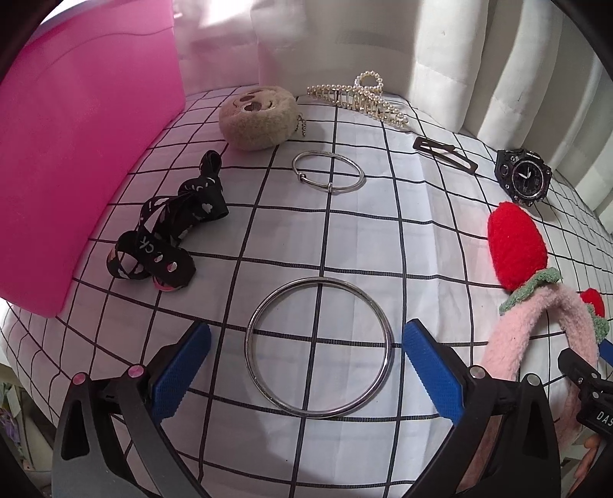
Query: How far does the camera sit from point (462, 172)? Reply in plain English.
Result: About 17.7 centimetres.
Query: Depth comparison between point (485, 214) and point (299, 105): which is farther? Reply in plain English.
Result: The farther one is point (299, 105).
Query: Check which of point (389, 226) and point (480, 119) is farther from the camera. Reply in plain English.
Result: Point (480, 119) lies farther out.
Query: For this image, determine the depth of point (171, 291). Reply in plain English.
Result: Depth: 12.3 centimetres.
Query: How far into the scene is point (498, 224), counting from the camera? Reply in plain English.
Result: It's roughly 12.1 centimetres from the lens.
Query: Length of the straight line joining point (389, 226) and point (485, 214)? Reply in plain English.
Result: roughly 9.8 centimetres
